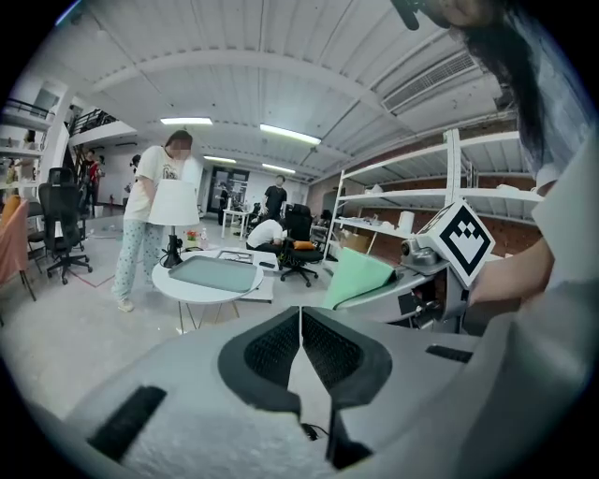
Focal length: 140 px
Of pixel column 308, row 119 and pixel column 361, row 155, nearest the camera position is pixel column 308, row 119.
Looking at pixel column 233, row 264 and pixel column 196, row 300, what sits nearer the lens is pixel column 196, row 300.
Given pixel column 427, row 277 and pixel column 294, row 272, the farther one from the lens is pixel column 294, row 272.
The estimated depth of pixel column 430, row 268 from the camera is eleven centimetres.
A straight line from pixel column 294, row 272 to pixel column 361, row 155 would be three hundred five centimetres long.
